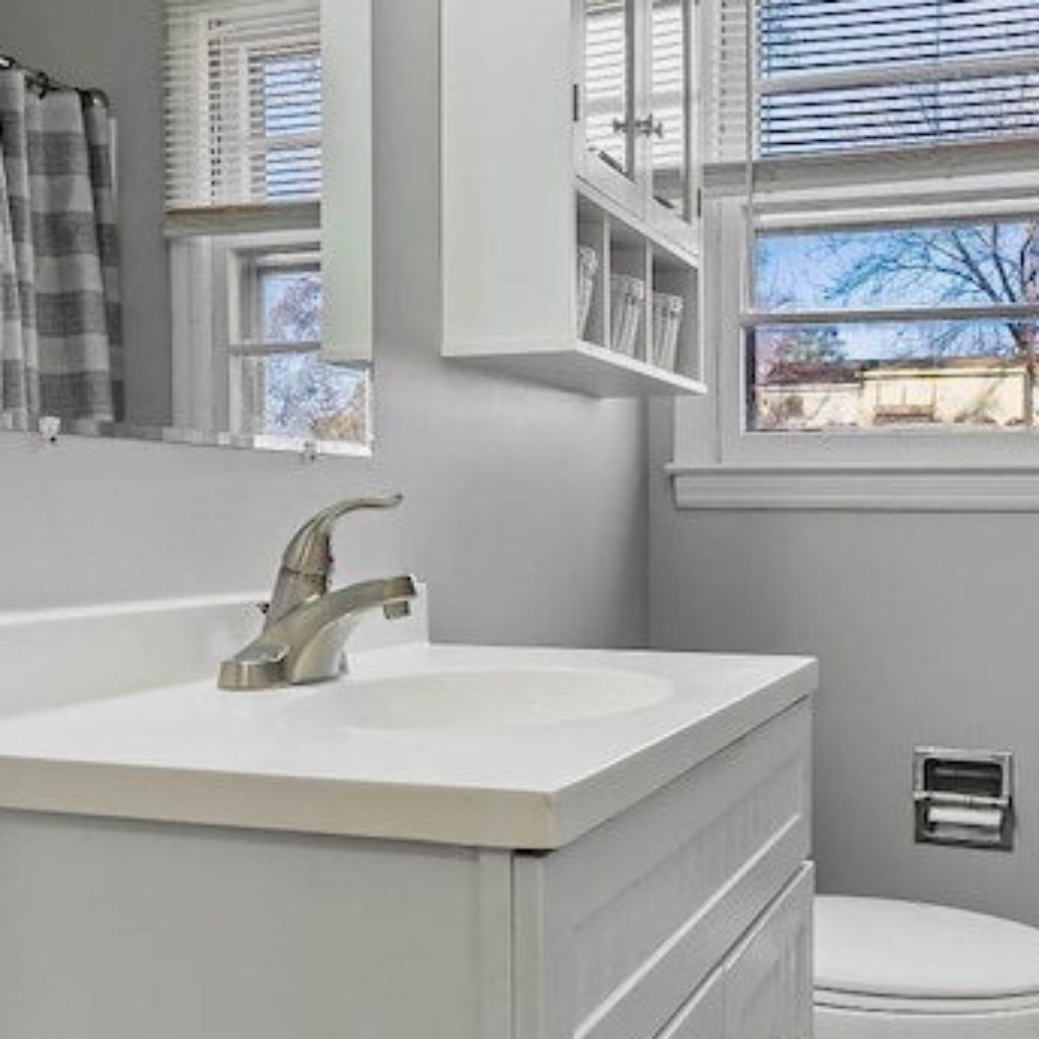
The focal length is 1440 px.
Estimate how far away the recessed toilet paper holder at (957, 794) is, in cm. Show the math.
Edge pixels: (966, 750), (966, 850)
Physical size ≈ 16.9 cm
Apparent size = 850 − 750 = 100 px
Distance = focal length × physical size ÷ apparent size = 1440 × 16.9 ÷ 100 = 243.4 cm
